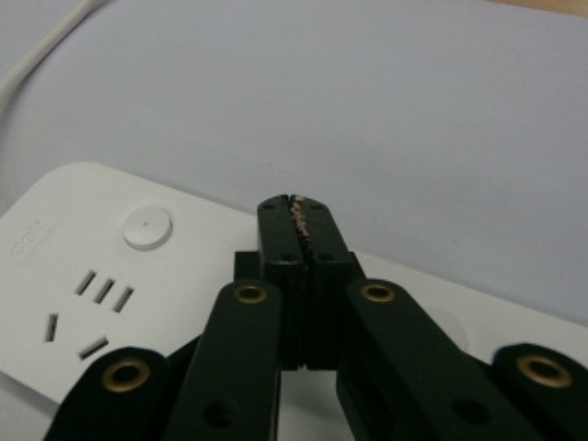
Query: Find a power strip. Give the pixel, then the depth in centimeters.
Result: (43, 274), 10.5 cm
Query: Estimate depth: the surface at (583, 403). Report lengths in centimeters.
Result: around 5.5 cm
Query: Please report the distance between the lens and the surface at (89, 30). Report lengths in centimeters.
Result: around 23.7 cm
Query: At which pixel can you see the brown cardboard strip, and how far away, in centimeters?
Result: I can't spot any brown cardboard strip.
